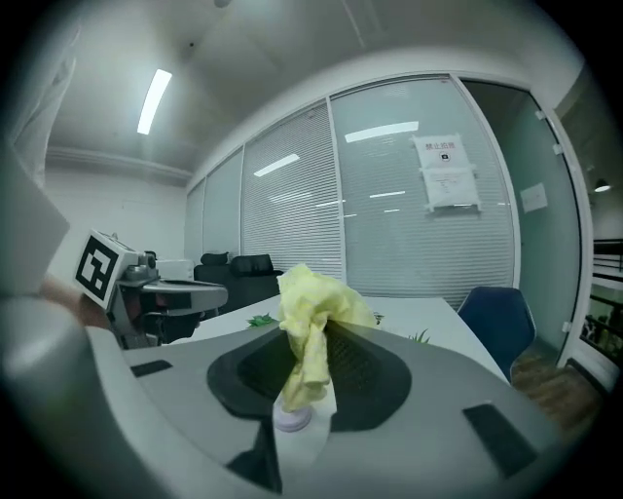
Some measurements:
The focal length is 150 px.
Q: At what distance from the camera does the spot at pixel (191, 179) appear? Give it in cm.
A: about 256cm
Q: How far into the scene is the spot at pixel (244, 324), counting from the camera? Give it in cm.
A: about 55cm
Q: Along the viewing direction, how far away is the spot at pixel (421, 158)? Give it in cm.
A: about 67cm
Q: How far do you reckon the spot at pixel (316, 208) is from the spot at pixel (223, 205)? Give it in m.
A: about 1.43m
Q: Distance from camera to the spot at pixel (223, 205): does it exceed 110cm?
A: yep
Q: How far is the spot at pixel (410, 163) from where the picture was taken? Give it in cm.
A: about 72cm
